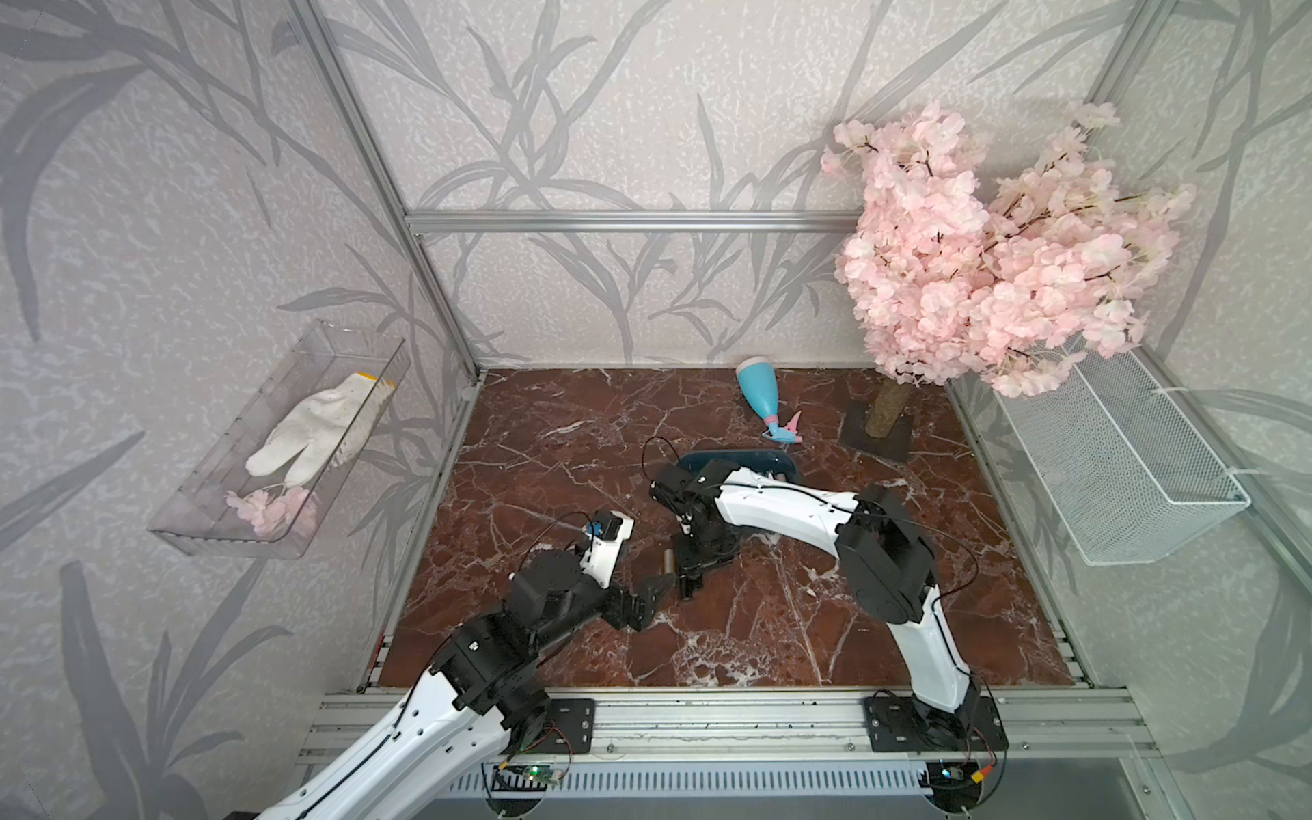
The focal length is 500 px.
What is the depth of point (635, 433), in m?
1.112
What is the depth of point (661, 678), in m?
0.797
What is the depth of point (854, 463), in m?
1.061
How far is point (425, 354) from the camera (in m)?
1.078
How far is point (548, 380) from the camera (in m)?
1.214
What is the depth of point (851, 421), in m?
1.129
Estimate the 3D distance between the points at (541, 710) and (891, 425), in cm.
82.3
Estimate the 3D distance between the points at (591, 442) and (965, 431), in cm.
84.5
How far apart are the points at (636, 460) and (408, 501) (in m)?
0.464
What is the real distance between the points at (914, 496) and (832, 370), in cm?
36.4
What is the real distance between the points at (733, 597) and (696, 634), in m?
0.089
